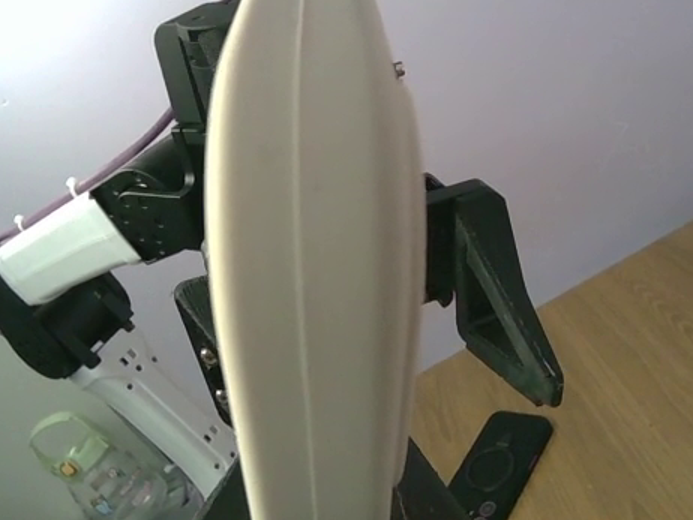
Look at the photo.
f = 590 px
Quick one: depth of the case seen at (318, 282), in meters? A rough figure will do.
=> It's about 0.05 m away.
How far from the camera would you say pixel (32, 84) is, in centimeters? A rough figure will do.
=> Around 72 cm.
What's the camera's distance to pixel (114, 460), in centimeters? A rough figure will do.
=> Somewhere near 88 cm.
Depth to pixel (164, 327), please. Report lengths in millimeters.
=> It's roughly 843 mm from the lens.
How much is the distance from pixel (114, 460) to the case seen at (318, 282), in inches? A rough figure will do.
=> About 38 in apart.
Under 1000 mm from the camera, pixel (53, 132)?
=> yes
